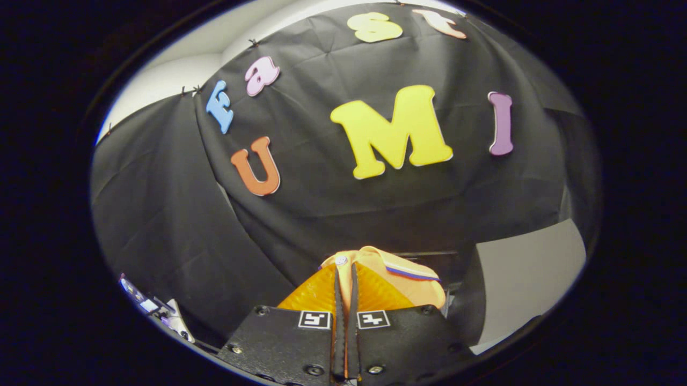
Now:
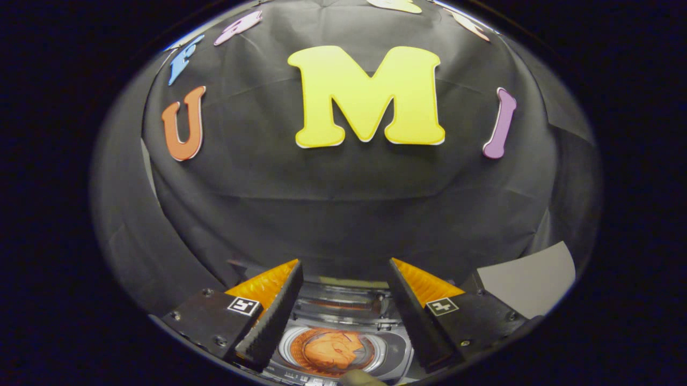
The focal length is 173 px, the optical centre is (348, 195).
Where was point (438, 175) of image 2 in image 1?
[456, 180]
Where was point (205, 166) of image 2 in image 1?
[285, 198]
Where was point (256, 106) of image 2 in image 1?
[318, 154]
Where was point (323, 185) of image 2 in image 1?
[378, 200]
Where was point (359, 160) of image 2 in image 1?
[397, 179]
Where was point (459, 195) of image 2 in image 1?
[476, 191]
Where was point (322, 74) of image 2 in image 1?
[359, 127]
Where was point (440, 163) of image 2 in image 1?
[456, 169]
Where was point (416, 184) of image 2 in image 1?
[441, 189]
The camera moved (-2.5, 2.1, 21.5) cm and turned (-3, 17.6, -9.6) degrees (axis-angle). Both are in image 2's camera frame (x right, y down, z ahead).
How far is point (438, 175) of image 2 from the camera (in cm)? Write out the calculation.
Match in image 1: (456, 180)
Lens distortion: too large to triangulate
Estimated depth ≈ 42.5 cm
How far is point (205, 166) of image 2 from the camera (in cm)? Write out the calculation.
Match in image 1: (285, 198)
Lens distortion: too large to triangulate
Estimated depth ≈ 41.9 cm
